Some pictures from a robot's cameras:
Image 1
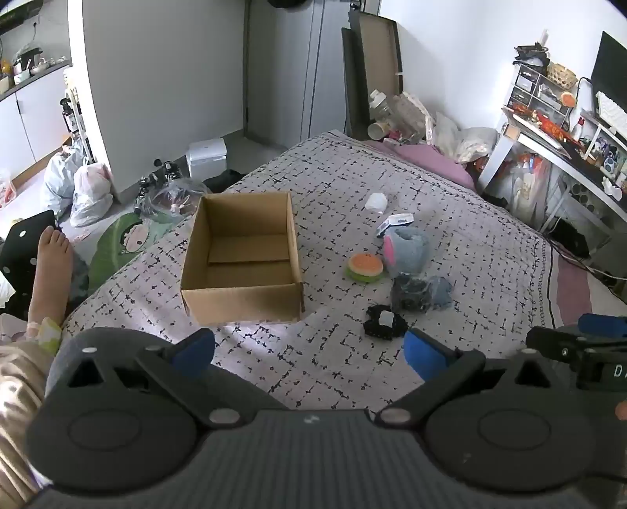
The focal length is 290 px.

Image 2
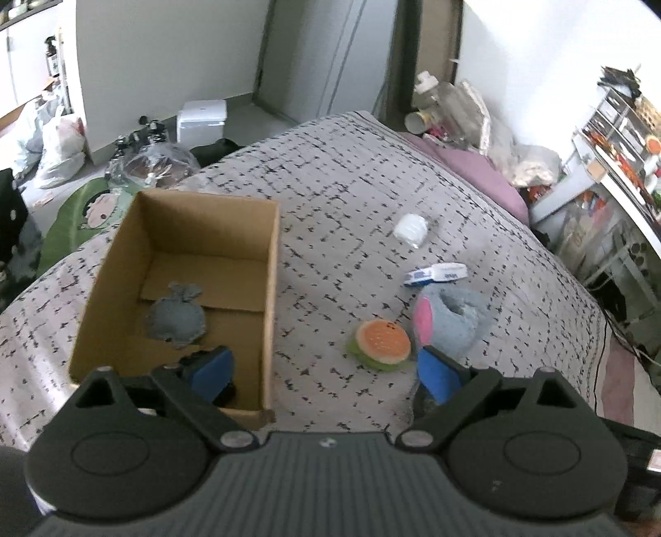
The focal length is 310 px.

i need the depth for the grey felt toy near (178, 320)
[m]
0.27 meters
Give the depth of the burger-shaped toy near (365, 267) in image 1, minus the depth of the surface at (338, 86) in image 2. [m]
-0.67 meters
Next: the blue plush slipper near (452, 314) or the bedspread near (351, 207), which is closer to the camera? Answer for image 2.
the blue plush slipper
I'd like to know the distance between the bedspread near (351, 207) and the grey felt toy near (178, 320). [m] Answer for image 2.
0.29 meters
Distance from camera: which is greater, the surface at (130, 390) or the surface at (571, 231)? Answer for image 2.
the surface at (571, 231)
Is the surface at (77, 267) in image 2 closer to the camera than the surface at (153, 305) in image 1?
yes
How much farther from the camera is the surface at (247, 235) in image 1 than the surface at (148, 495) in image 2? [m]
0.48 meters
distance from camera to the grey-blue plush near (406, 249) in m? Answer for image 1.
0.45 meters
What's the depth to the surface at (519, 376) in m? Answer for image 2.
0.33 meters
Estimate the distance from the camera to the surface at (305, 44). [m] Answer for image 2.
1.08 meters
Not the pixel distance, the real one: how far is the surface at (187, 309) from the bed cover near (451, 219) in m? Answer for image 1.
0.56 meters
